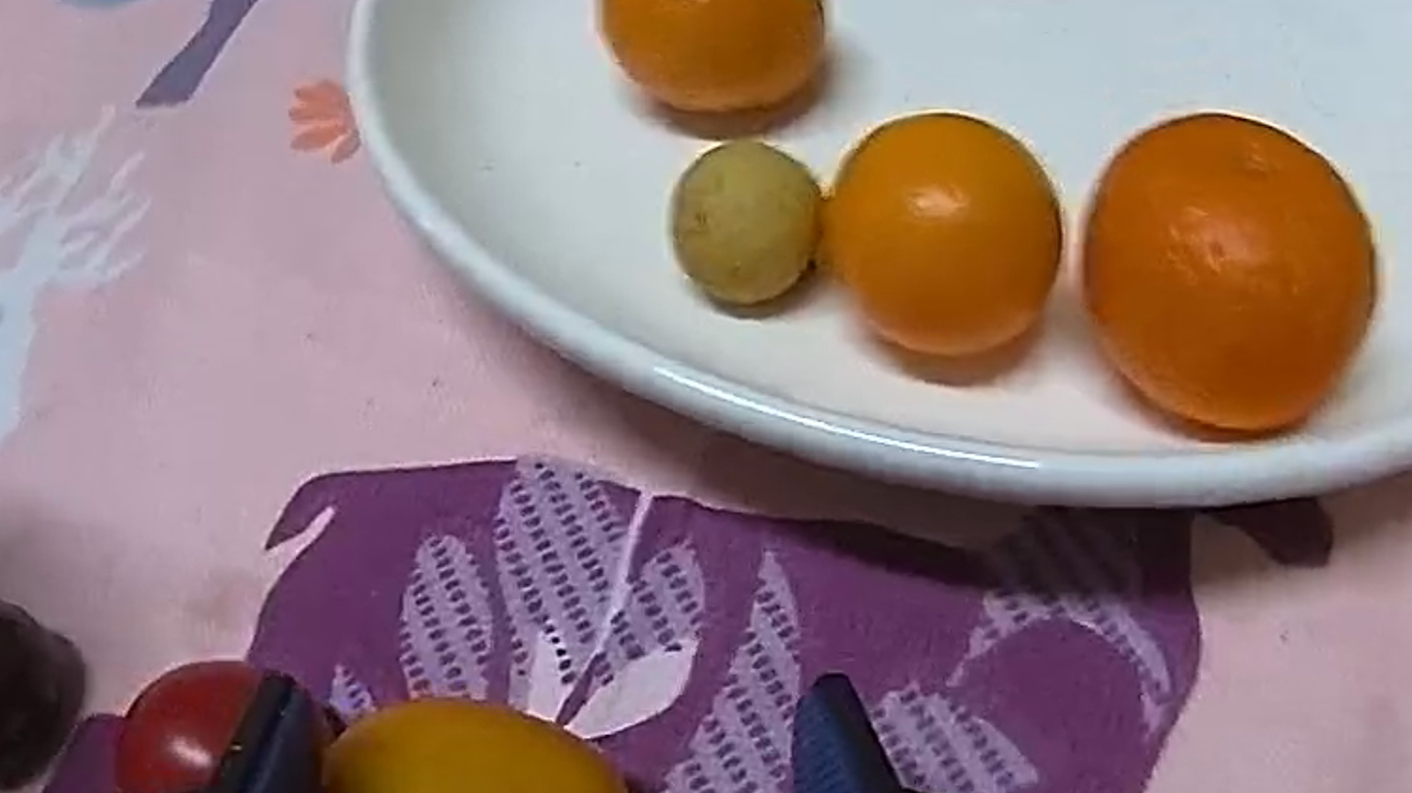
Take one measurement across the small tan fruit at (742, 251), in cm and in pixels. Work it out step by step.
Actual size ≈ 2.7 cm
Edge pixels: (739, 313), (750, 140)
Size in the image = √((750 − 739)² + (313 − 140)²) = 173 px
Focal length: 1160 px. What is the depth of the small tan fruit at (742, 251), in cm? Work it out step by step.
Distance = focal length × actual size ÷ size in the image = 1160 × 2.7 ÷ 173 = 18.1 cm
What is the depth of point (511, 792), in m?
0.12
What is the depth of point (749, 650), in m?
0.15
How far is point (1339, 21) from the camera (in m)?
0.20
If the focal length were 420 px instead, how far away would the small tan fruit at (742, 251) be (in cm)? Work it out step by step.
Distance = focal length × actual size ÷ size in the image = 420 × 2.7 ÷ 173 = 6.6 cm
